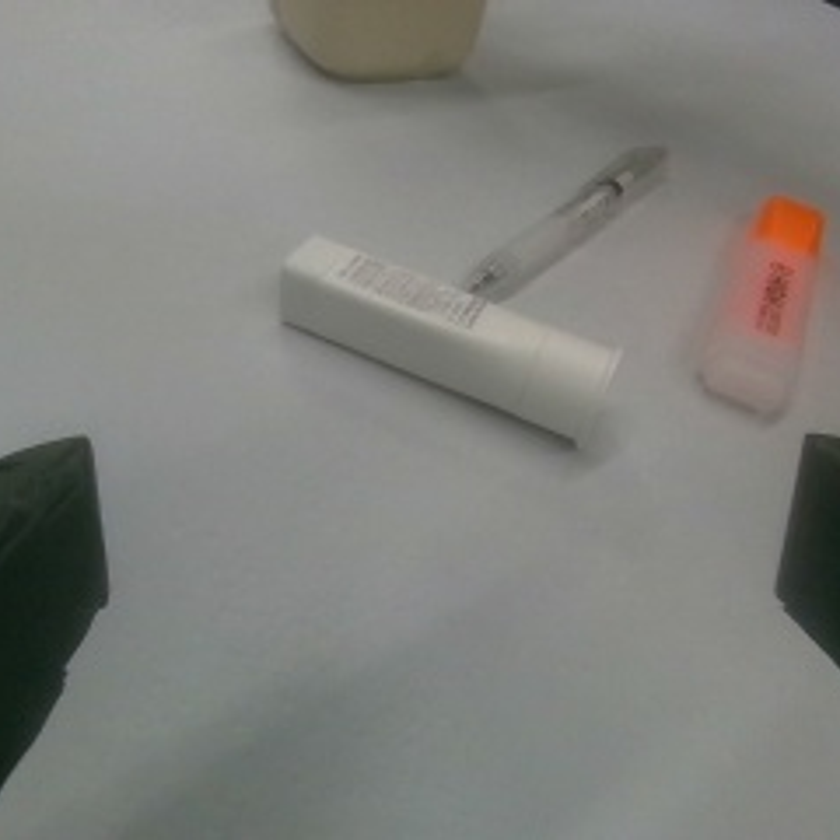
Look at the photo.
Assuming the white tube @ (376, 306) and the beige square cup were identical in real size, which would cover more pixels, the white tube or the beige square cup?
the white tube

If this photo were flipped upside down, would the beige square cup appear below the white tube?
yes

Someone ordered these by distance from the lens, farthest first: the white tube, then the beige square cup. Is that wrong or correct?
wrong

